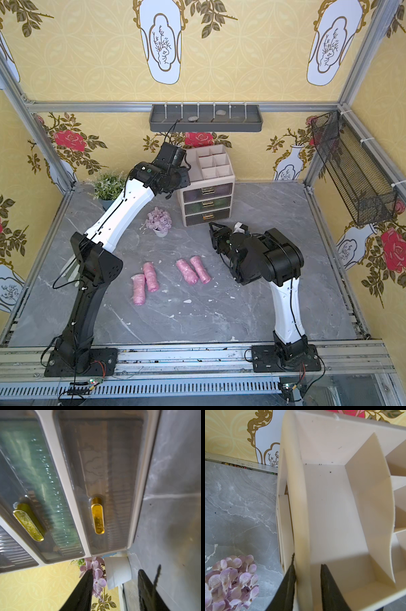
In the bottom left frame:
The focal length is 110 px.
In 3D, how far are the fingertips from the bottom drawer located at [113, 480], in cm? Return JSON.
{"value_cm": 8.3}
